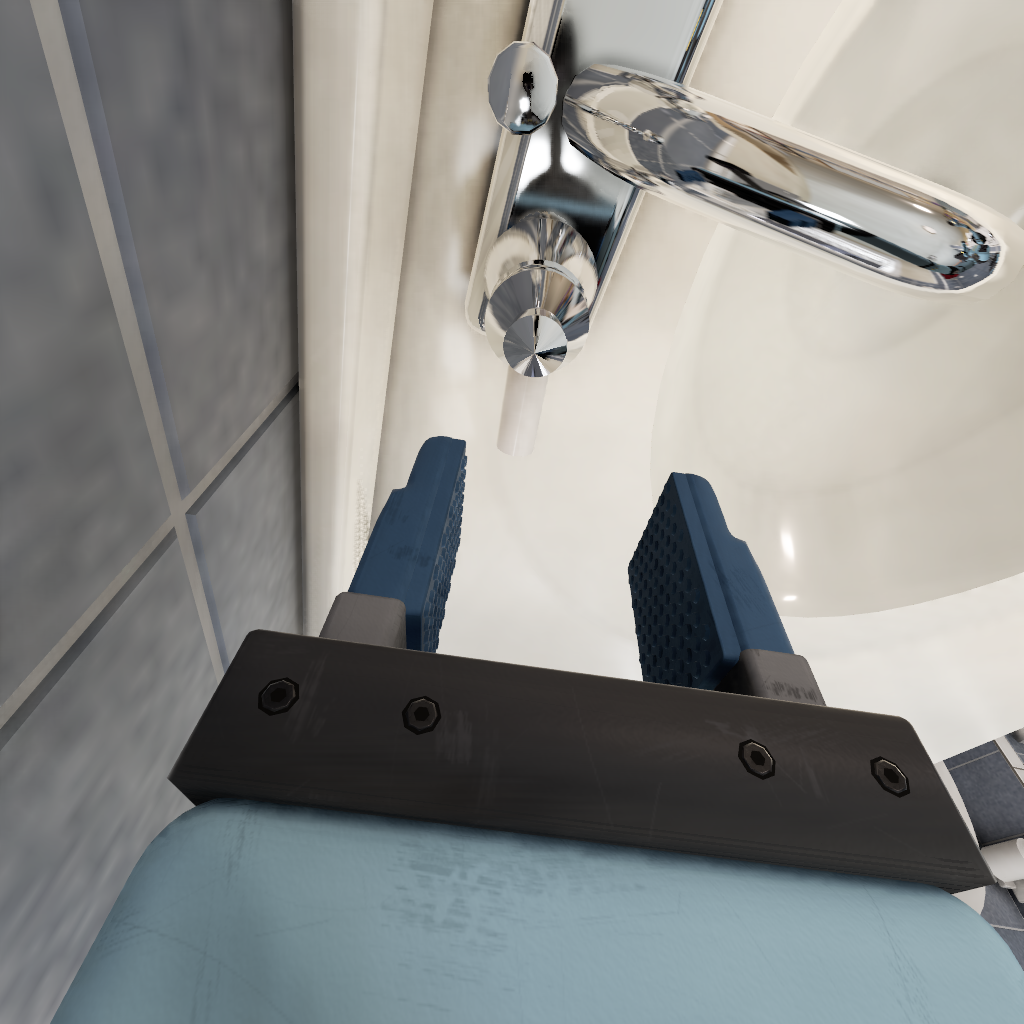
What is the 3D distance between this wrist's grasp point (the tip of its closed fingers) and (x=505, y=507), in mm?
148

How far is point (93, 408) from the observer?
8.0 centimetres

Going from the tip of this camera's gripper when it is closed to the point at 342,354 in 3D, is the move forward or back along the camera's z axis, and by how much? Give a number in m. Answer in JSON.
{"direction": "forward", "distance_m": 0.024}

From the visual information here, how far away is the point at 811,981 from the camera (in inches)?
1.79

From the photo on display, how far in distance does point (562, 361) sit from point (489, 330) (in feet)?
0.088

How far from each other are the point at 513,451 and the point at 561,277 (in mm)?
57

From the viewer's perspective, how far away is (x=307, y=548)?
22.0cm

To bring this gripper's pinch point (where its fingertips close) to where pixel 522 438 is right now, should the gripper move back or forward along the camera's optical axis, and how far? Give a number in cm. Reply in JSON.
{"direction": "forward", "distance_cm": 3.4}

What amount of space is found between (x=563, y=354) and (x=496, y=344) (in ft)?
0.081

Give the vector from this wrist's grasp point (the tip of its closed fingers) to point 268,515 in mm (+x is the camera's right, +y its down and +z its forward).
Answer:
(-101, 2, 44)

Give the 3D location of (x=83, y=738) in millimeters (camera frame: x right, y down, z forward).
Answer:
(-91, 48, 101)

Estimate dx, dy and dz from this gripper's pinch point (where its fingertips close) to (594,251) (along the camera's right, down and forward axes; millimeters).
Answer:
(17, -92, 38)

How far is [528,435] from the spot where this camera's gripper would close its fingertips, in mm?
43

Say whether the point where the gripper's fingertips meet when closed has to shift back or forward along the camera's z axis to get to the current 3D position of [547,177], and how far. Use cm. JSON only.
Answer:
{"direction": "forward", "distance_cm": 2.5}

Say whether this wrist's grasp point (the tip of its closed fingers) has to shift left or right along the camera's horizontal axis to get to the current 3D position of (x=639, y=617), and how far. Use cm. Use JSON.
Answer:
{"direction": "right", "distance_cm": 2.2}

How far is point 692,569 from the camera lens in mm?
98

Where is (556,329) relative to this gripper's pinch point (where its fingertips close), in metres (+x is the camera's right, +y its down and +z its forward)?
(0.000, -0.049, -0.001)

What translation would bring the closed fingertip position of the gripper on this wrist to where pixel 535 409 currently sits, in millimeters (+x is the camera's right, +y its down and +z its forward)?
(-4, -34, 28)

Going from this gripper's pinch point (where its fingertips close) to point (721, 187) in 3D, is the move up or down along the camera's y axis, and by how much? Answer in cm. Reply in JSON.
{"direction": "up", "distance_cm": 7.7}

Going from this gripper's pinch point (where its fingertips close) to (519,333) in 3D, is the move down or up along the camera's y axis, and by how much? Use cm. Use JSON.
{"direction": "up", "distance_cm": 4.8}
